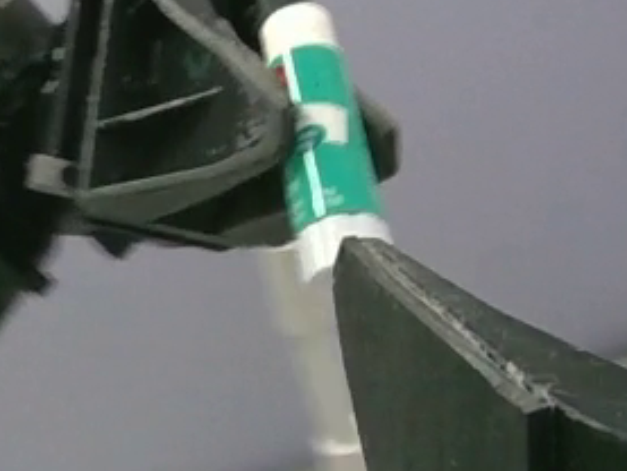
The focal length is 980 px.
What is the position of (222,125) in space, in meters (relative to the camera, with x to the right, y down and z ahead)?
(-0.022, -0.026, 0.236)

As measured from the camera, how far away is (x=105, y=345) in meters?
0.861

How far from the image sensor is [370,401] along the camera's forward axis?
13.3 centimetres

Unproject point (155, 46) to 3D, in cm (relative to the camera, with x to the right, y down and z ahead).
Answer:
(-4.6, -5.5, 28.1)

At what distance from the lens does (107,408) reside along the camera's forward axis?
883 millimetres

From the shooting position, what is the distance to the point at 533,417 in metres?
0.086

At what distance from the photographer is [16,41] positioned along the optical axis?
345mm

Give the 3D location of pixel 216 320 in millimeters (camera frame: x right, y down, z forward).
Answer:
(-90, 75, 889)

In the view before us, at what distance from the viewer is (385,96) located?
0.874 metres

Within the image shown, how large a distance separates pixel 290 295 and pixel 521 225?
0.415 metres

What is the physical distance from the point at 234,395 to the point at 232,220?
666 mm

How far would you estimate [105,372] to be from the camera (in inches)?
34.24

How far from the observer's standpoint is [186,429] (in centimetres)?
91.6

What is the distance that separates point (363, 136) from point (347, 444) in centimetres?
44.6

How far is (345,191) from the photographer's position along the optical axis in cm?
21.3
